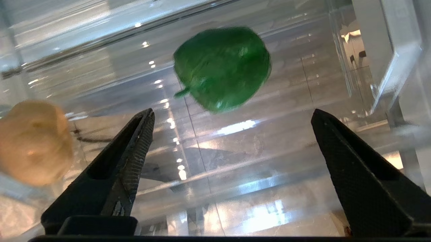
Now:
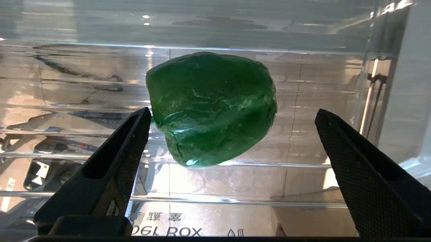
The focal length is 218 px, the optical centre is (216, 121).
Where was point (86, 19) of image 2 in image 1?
[121, 70]
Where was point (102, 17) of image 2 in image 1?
[131, 64]
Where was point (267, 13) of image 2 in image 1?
[241, 21]
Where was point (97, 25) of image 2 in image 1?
[129, 71]
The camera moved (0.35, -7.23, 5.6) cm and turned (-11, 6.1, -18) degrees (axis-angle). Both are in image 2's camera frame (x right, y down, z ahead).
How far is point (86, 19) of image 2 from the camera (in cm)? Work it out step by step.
Match in image 1: (121, 70)
Lens distortion: small
Corrected for the turn = (121, 70) rotated by (11, -6.1, 18) degrees = (114, -16)
Shift in y = -16 - 19 = -35 px
Pixels from centre = -16 - 121 = -137 px
Depth = (focal length * move down - pixels from centre * move ahead) / shift = (218 * (-7.23) - (-137) * 5.6) / (-35) = (-1576.14 - (-767.2)) / (-35) = -808.94 / (-35) = 23.1 cm
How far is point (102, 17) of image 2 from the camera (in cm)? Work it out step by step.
Match in image 1: (131, 64)
Lens distortion: small
Corrected for the turn = (131, 64) rotated by (11, -6.1, 18) degrees = (127, -19)
Shift in y = -19 - 17 = -36 px
Pixels from centre = -19 - 121 = -140 px
Depth = (focal length * move down - pixels from centre * move ahead) / shift = (218 * (-7.23) - (-140) * 5.6) / (-36) = (-1576.14 - (-784)) / (-36) = -792.14 / (-36) = 22.0 cm
